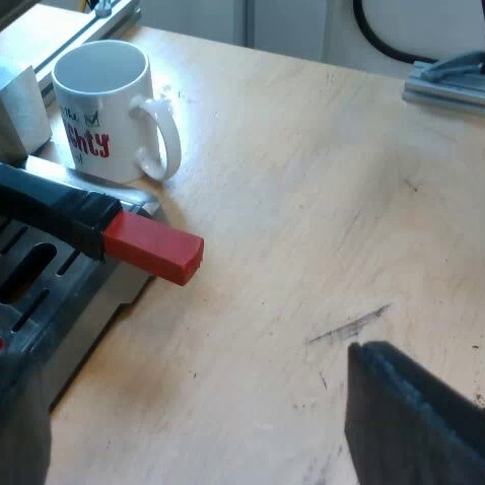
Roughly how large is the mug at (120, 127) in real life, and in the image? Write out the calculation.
Actual span ≈ 11.9 cm
Endpoints: (97, 42), (134, 178)
Span in the image = √((134 - 97)² + (178 - 42)²) = 141 px
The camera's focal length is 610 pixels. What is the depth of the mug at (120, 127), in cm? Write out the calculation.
Distance from the camera = focal length · actual span / span in the image = 610 · 11.9 / 141 = 51.5 cm
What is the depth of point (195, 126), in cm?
59.9
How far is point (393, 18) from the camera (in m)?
1.357
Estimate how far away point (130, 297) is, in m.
0.435
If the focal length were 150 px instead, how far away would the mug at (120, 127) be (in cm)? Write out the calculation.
Distance from the camera = focal length · actual span / span in the image = 150 · 11.9 / 141 = 12.7 cm
